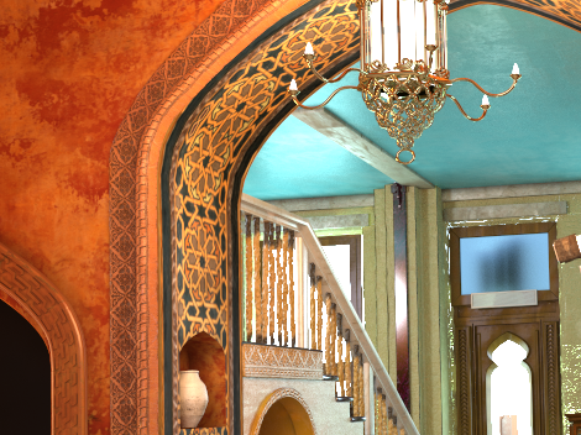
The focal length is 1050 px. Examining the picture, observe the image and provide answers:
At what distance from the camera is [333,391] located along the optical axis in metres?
9.86

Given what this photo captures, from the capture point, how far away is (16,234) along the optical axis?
306 inches

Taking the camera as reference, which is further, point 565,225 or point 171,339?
point 565,225

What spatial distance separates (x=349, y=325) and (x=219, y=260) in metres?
2.72

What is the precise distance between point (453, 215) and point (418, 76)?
9.11 m

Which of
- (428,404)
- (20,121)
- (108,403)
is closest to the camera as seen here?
(108,403)

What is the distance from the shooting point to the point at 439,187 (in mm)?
14698

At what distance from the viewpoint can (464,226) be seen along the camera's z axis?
14828 millimetres

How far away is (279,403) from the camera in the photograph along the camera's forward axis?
9255 mm

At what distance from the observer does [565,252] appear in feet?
24.8

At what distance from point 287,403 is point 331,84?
3.04m

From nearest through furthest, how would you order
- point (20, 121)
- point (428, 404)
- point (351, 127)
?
point (20, 121)
point (351, 127)
point (428, 404)

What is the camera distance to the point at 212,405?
8052 mm

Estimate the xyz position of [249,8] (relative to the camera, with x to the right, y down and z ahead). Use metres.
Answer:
(-0.24, -1.31, 7.40)

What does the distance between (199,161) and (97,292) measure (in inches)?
44.5

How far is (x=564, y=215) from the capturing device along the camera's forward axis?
14163mm

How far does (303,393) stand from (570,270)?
5.93 metres

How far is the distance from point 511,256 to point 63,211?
8.07 meters

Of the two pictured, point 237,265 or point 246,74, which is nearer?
point 246,74

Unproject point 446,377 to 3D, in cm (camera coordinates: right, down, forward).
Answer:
(200, 213, 1442)

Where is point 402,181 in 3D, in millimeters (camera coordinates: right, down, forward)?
(1363, -496, 14176)

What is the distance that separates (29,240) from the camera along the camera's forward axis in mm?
7739

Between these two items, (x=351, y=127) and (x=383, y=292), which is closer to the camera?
(x=351, y=127)
